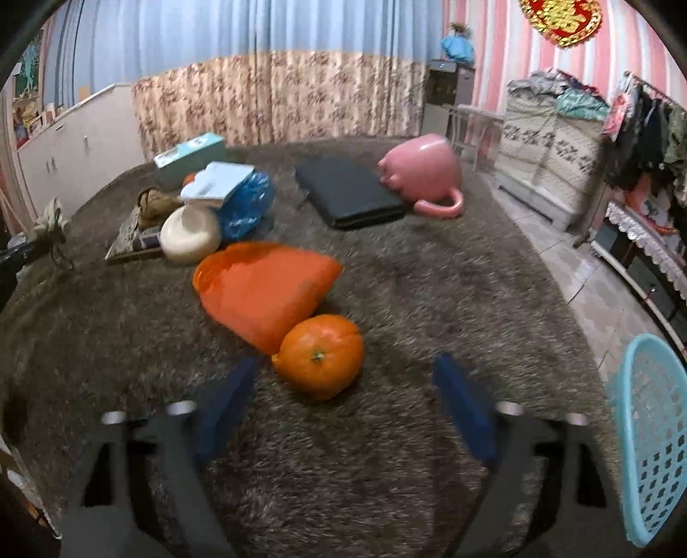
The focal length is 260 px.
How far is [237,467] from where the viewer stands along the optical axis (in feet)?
0.310

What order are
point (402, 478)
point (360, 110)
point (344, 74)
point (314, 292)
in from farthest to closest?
point (360, 110), point (344, 74), point (314, 292), point (402, 478)

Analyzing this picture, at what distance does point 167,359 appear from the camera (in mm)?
133

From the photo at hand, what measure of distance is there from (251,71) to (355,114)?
1.126 m

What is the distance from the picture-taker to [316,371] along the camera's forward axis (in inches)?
4.60

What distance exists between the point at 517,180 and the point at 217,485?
7.058ft

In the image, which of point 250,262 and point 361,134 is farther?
point 361,134

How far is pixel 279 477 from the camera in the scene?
9.4 centimetres

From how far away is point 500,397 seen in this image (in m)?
0.120

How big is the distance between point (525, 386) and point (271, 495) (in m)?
0.148

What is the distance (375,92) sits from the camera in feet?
7.028

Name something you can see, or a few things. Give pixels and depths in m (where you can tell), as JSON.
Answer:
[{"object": "orange plastic bag", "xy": [266, 292], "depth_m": 0.150}, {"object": "light blue basket", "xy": [653, 438]}, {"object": "tipped pink pig mug", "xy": [423, 171], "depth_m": 0.244}, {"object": "black case", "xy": [348, 197], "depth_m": 0.256}, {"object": "blue plastic bag", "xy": [247, 206], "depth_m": 0.212}]

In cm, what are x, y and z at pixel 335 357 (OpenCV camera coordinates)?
(-0.4, 3.5, 12.0)

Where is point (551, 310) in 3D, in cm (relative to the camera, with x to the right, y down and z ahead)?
(17.3, 2.5, 17.1)

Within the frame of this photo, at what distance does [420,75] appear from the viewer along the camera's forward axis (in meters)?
2.088

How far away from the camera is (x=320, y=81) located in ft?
6.255

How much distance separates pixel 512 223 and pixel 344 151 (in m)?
0.266

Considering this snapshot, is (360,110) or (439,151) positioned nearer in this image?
(439,151)
